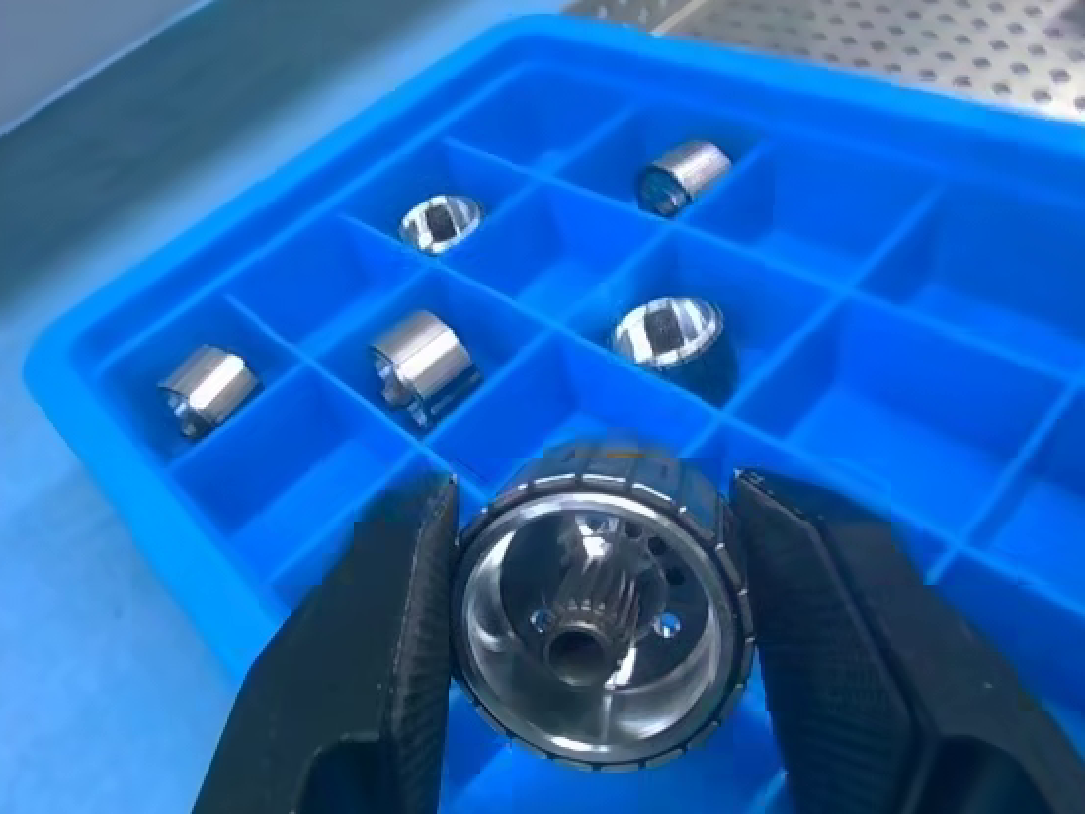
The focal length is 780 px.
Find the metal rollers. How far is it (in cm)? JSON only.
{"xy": [599, 603], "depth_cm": 9.2}
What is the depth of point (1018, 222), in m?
0.204
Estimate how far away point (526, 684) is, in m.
0.100
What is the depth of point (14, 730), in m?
0.218
